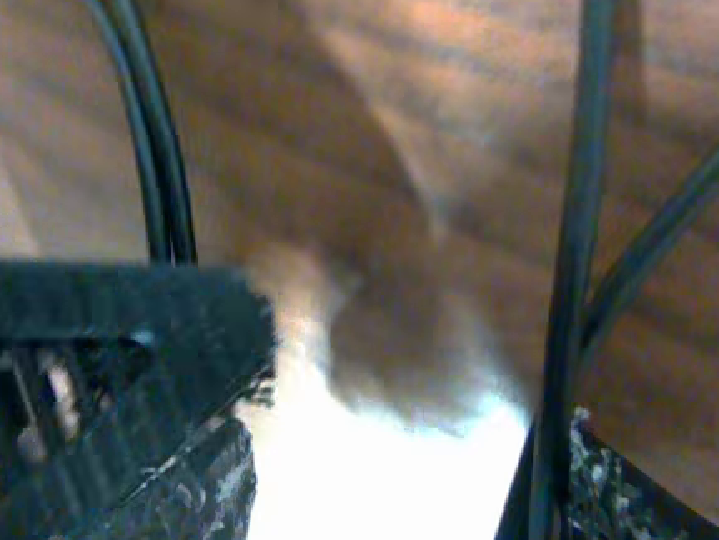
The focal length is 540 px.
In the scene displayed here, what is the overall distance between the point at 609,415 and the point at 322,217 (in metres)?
0.064

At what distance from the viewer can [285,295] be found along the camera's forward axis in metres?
0.116

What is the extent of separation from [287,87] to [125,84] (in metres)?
0.044

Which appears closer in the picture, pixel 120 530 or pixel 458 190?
pixel 120 530

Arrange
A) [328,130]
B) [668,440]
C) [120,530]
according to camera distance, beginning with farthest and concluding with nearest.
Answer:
[328,130], [668,440], [120,530]

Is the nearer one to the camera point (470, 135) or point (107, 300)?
point (107, 300)

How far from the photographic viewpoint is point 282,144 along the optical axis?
0.365 feet

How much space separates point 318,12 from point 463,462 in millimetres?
91

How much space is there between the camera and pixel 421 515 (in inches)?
4.26

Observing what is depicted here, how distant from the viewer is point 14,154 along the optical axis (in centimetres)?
15.0

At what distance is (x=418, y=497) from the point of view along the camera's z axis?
0.354 feet

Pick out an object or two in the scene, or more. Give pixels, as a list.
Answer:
- black cable (580, 225)

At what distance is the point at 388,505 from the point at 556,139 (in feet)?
0.259

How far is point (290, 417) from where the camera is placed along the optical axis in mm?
120

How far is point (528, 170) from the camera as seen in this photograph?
0.090 m

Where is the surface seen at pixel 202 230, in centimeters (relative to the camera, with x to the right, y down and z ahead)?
(-3.5, -0.9, 12.4)

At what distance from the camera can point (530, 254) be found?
0.092 metres

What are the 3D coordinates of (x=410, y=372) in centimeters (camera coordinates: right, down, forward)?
(1.0, 2.0, 10.5)
